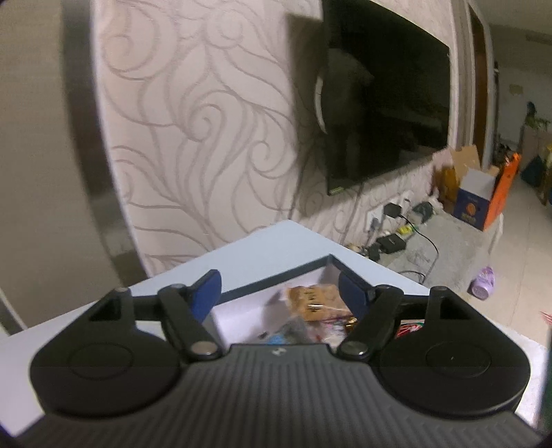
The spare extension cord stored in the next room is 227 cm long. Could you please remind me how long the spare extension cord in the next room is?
The spare extension cord is 227 cm long.
How far away from the viewer does pixel (314, 300) sit, in meters? Number only.
0.253
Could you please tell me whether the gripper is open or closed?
The gripper is open, with a gap between its two black fingers.
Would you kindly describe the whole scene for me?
A black gripper is positioned over a white tabletop, near an open bin holding several colourful, shiny packets. Behind the table stands a pale panel with a swirling pattern next to a dark panel. To the right, cables, boxes and other items lie on a light grey floor.
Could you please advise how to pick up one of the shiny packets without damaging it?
Grip it gently; avoid crushing it.
Between pixel (270, 313) and the grey box near (276, 279), how far is it, in meters? Number only.
0.041
How far from the camera would you say the grey box near (276, 279) is, in meters? Number only.
0.296
